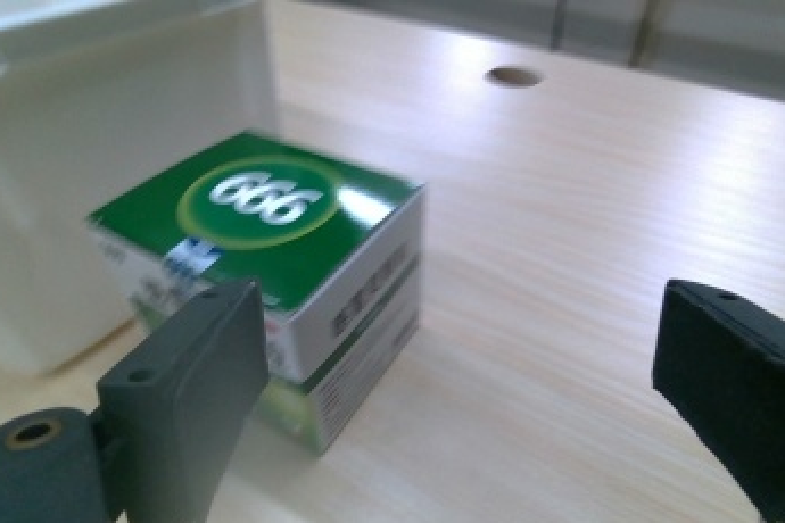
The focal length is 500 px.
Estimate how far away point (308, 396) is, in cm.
15.5
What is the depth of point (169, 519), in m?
0.068
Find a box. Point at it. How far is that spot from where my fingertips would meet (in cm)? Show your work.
Where the fingertips would meet: at (454, 301), depth ≈ 11.2 cm
Box: at (276, 258), depth ≈ 14.6 cm
Ahead = object depth − fingertip depth = 14.6 − 11.2 = 3.4 cm
Right of the fingertips ≈ -5.0 cm
Down from the fingertips ≈ -1.1 cm
Straight-line distance = √(ahead² + right² + down²) = √(3.4² + (-5.0)² + (-1.1)²) = 6.1 cm
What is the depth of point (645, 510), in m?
0.170
